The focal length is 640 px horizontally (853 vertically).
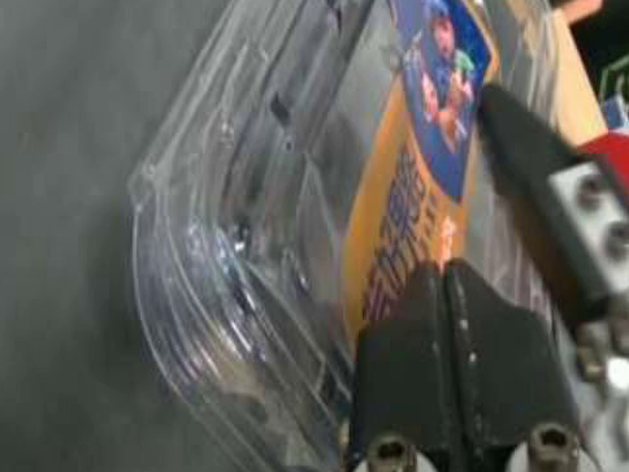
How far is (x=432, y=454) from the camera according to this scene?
98mm

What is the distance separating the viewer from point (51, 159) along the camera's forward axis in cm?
11.0

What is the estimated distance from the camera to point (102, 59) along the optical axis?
125mm

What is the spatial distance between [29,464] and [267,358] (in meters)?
0.051

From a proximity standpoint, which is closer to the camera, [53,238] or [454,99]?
[53,238]

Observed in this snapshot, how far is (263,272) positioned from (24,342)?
0.169 feet

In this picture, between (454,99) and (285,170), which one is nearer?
(285,170)

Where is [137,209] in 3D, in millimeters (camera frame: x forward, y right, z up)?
(123, -33, 4)

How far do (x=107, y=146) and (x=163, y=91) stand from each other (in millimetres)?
20

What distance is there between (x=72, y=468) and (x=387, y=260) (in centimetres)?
8.5

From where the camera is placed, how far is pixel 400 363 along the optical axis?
0.116m

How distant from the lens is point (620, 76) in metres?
1.763

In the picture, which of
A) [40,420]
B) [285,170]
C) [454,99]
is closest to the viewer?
[40,420]

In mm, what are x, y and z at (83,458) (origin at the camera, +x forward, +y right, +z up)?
(101, -35, -26)

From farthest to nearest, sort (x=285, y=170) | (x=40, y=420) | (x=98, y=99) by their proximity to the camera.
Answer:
(x=285, y=170)
(x=98, y=99)
(x=40, y=420)

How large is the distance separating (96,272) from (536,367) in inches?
3.07

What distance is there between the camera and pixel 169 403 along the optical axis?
0.117 meters

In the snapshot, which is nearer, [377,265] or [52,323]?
[52,323]

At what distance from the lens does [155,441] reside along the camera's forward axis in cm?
11.2

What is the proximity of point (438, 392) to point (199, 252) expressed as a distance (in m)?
0.052

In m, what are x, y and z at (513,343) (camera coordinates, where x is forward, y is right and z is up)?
(0.118, 0.038, -0.016)

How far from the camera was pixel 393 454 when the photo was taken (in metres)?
0.097

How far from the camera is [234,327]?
131 mm
